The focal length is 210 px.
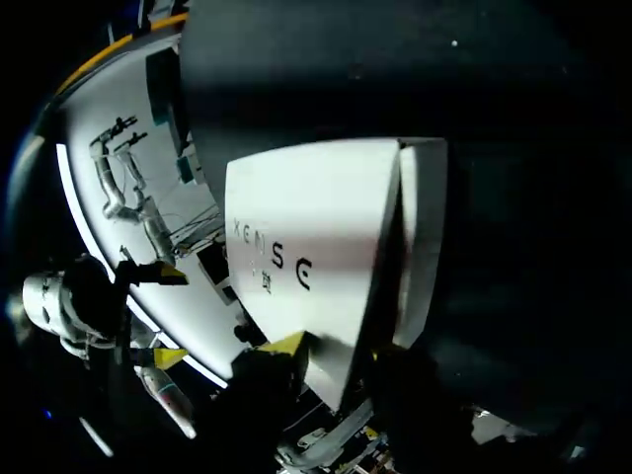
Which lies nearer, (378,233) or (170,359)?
(378,233)

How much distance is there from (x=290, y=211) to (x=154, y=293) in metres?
3.410

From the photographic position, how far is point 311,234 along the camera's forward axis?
95mm

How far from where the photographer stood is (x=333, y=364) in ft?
0.335

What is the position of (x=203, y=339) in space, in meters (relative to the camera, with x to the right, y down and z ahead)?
(-2.267, 1.538, 2.979)

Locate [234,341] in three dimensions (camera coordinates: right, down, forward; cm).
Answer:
(-186.9, 171.2, 347.5)

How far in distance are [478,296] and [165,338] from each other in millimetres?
3764

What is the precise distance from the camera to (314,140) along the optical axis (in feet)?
0.447

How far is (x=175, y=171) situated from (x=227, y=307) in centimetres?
242.3

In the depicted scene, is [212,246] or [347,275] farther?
[212,246]

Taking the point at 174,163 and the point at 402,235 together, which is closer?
the point at 402,235

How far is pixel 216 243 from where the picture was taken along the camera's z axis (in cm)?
180.6

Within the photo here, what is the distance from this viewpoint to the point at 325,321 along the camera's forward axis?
99 mm

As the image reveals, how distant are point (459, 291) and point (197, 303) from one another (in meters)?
3.624

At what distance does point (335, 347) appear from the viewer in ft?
0.319

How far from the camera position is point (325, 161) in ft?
0.257

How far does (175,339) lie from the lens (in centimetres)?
254.2

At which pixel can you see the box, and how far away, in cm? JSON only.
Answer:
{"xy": [316, 237], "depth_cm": 9.2}
